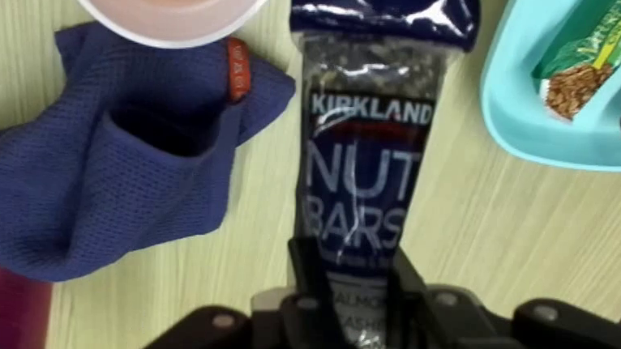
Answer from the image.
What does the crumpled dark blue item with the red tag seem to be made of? It seems to be made of soft woven or knitted fabric.
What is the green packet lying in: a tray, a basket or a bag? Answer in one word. tray
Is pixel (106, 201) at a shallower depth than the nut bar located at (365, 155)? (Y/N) N
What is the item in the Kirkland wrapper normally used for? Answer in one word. eating
